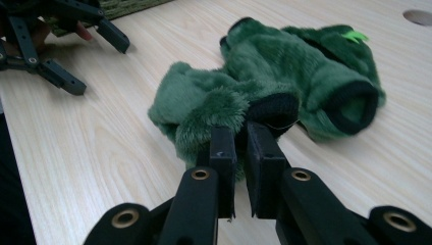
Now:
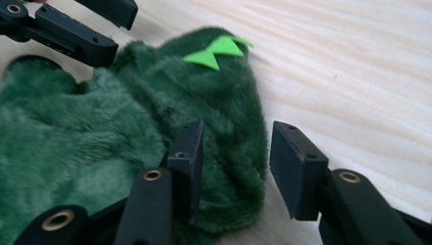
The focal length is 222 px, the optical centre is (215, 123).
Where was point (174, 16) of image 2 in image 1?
[301, 20]
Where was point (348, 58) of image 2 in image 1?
[418, 59]
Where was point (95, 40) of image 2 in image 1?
moved
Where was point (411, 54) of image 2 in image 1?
out of view
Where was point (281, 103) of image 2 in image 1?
[378, 72]
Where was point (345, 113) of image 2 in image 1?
[417, 82]
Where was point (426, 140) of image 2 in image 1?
out of view
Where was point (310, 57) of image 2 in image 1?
[393, 55]
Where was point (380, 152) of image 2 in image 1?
out of view
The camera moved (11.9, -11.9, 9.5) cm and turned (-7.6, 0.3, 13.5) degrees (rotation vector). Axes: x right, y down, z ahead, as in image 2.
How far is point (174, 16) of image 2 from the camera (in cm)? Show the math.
In image 1: (301, 20)
Lens distortion: small
Without the rotation = (301, 20) rotated by (7.6, -0.3, -13.5) degrees = (274, -37)
Shift in x = 274 - 174 = 100 px
Pixels from centre = 274 - 215 = 59 px
Depth = (focal length · move right - pixels from centre · move ahead) / shift = (222 · 11.9 - 59 · 9.5) / 100 = (2641.8 - 560.5) / 100 = 2081.3 / 100 = 20.8 cm
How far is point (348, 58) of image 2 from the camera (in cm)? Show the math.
In image 1: (418, 59)
Lens distortion: small
Without the rotation = (418, 59) rotated by (7.6, -0.3, -13.5) degrees = (404, -23)
Shift in y = -23 - 58 = -81 px
Pixels from centre = -23 - 123 = -146 px
Depth = (focal length · move down - pixels from centre · move ahead) / shift = (222 · (-11.9) - (-146) · 9.5) / (-81) = (-2641.8 - (-1387)) / (-81) = -1254.8 / (-81) = 15.5 cm
